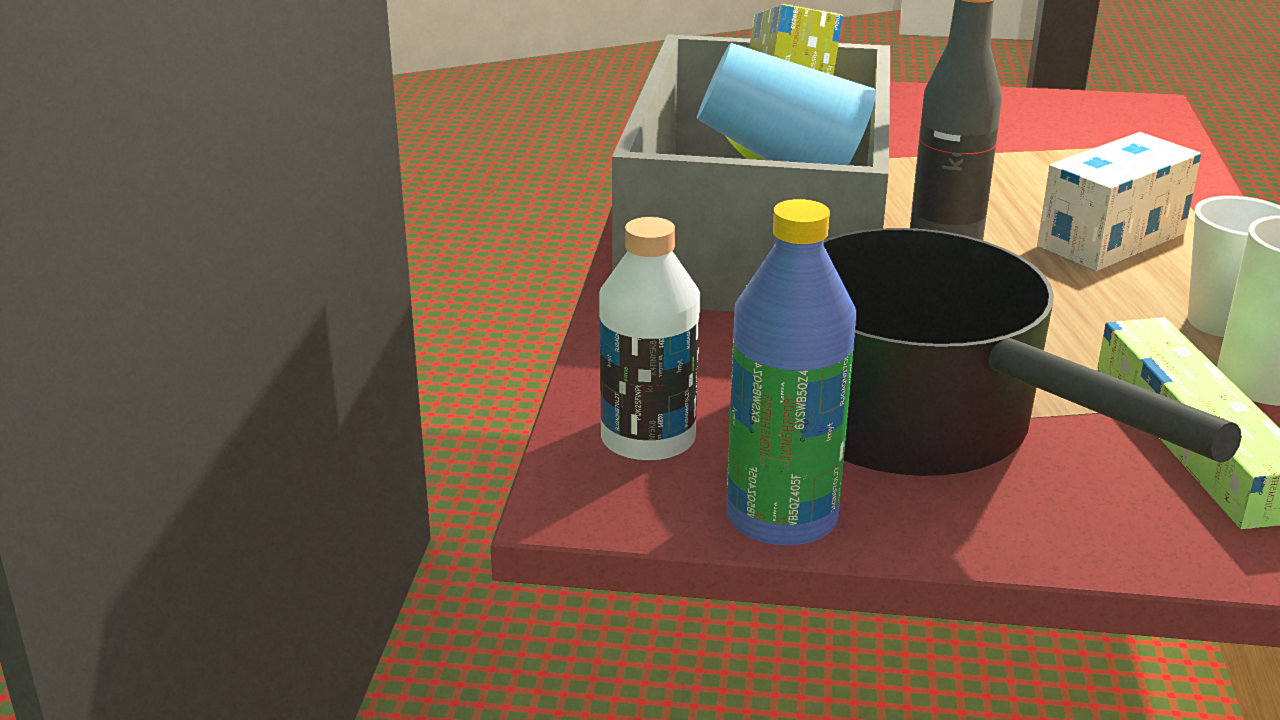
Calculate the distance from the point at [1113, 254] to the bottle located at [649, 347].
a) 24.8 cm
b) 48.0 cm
b) 48.0 cm

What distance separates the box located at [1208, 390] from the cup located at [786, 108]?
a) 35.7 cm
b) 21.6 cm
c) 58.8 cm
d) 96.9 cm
a) 35.7 cm

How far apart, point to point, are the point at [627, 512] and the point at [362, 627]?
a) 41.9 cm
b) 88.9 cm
b) 88.9 cm

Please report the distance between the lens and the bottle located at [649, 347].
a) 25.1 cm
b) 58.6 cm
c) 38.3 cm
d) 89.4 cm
d) 89.4 cm

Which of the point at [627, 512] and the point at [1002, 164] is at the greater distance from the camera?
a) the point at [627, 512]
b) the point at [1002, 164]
b) the point at [1002, 164]

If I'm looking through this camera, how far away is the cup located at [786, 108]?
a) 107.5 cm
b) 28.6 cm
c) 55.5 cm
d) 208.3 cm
a) 107.5 cm

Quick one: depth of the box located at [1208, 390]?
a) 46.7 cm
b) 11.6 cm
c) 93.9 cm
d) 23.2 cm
c) 93.9 cm

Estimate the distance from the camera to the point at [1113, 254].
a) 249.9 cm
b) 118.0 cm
b) 118.0 cm

